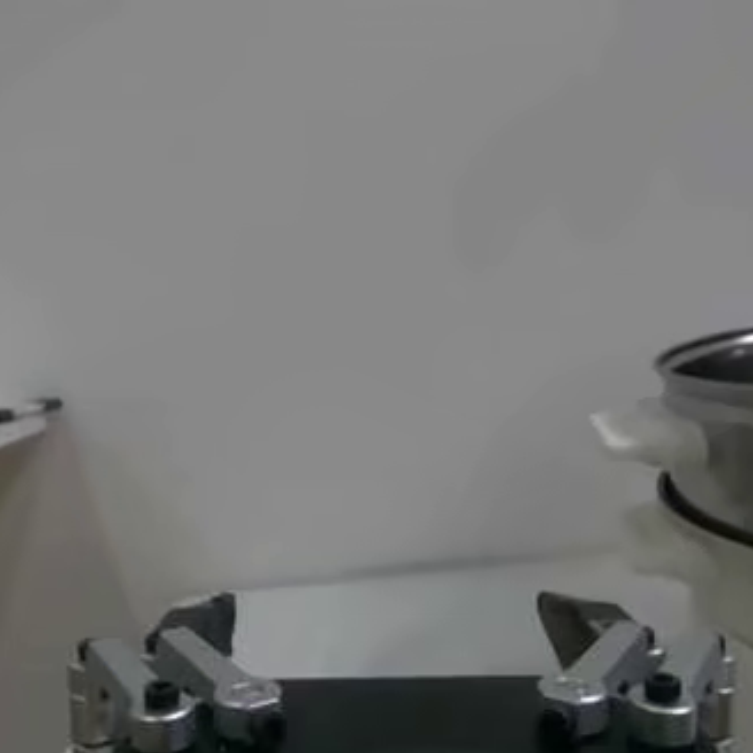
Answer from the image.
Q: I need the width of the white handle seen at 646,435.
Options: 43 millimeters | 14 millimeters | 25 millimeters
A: 43 millimeters
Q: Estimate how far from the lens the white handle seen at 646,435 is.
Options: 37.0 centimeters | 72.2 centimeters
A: 37.0 centimeters
